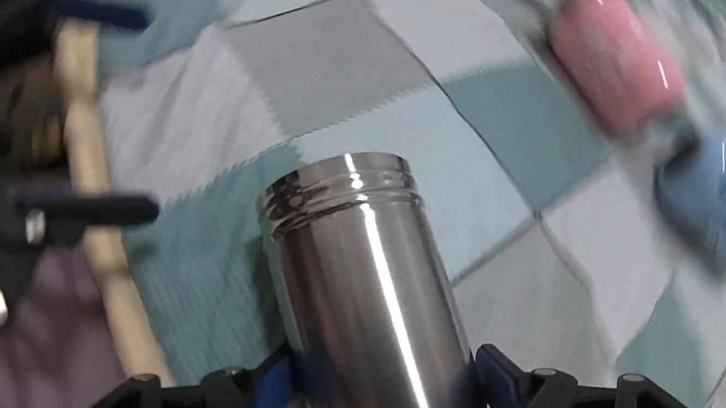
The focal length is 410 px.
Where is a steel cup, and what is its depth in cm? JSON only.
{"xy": [372, 298], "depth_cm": 11.4}
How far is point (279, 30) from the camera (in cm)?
22.3
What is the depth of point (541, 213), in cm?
22.8
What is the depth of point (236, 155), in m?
0.184
